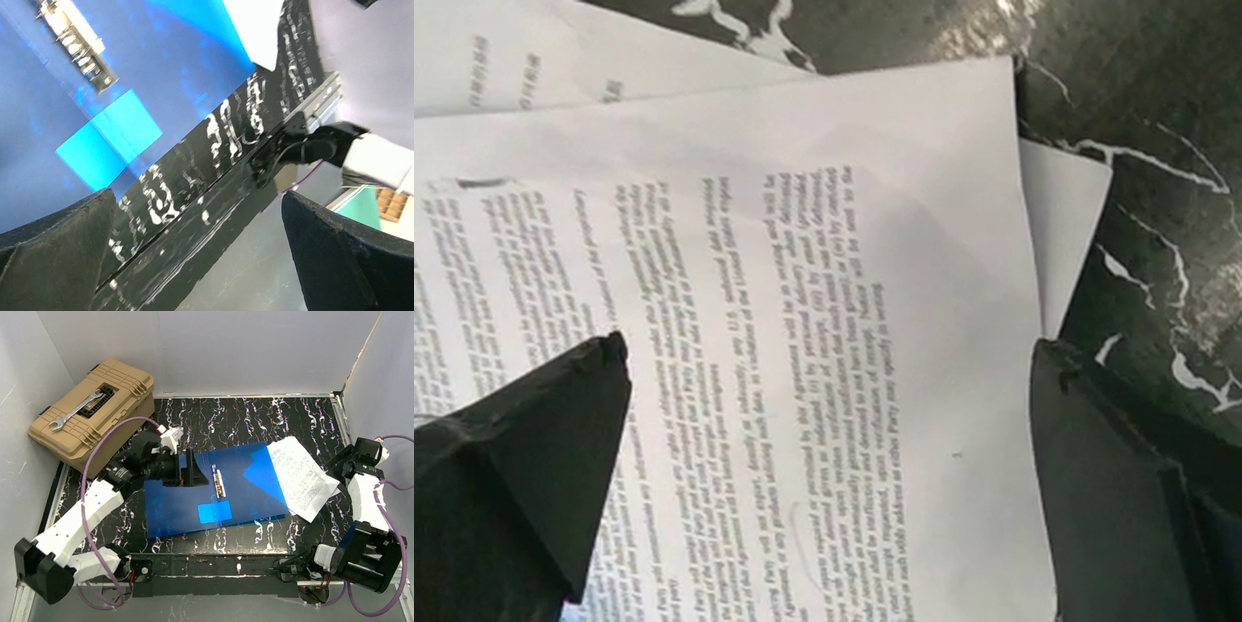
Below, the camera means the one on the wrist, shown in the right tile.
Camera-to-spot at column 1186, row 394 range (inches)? 9 inches
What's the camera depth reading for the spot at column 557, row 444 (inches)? 5 inches
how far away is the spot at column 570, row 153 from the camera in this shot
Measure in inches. 10 inches
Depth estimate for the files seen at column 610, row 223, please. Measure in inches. 10 inches
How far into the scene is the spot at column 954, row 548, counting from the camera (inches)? 10 inches
